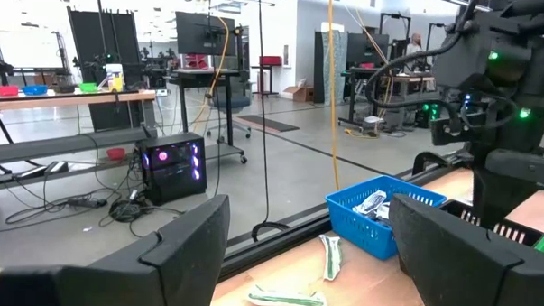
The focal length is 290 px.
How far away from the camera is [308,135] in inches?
151.65

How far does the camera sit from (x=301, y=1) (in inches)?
207.43

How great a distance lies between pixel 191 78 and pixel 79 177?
4.324 ft

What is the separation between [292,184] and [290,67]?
143.92 inches

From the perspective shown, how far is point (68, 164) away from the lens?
241.0 cm

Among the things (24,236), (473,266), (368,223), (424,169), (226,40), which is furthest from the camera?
(226,40)

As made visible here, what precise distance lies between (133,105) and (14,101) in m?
0.81

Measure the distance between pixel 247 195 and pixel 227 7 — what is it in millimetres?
3809

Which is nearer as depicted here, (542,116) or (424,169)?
(542,116)

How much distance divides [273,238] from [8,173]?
2771mm

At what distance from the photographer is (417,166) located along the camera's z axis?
0.69 m

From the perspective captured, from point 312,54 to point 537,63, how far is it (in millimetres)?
5718

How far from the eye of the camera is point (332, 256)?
0.37 m

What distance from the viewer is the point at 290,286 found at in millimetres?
326

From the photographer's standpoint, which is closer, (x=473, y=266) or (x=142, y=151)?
(x=473, y=266)

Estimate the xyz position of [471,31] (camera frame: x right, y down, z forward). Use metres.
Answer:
(0.195, -0.119, 0.276)

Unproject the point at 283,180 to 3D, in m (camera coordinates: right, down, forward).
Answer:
(0.106, 0.245, 2.572)

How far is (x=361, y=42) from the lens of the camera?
3794 mm

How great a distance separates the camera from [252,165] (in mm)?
2917

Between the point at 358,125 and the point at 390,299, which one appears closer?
the point at 390,299

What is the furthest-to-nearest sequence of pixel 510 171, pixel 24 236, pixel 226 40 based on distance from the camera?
pixel 226 40
pixel 24 236
pixel 510 171

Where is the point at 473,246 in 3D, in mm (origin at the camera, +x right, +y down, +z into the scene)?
(46, 21, 64)

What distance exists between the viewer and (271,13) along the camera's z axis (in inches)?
215.44
